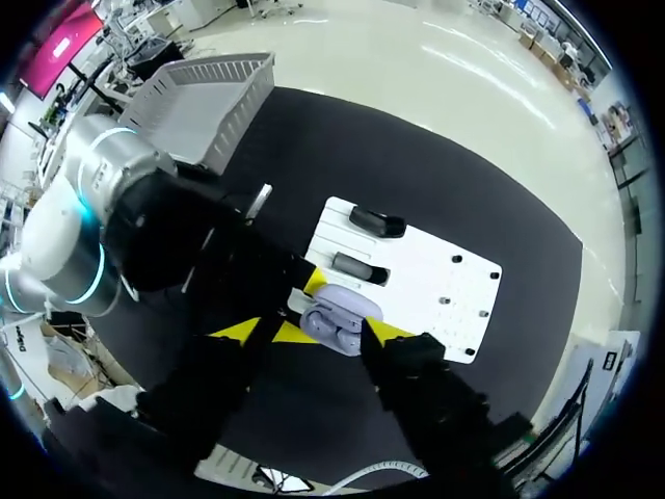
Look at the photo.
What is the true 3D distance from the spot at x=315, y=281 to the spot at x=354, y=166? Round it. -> roughly 21 cm
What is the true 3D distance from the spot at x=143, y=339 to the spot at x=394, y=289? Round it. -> roughly 44 cm
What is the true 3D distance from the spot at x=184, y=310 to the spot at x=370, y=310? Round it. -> roughly 29 cm
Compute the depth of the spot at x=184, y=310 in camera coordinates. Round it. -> roughly 28 cm
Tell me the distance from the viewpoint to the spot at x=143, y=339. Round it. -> roughly 28 cm
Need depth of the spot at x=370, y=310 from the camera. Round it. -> roughly 13 cm
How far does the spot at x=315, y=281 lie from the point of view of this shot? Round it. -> roughly 15 cm
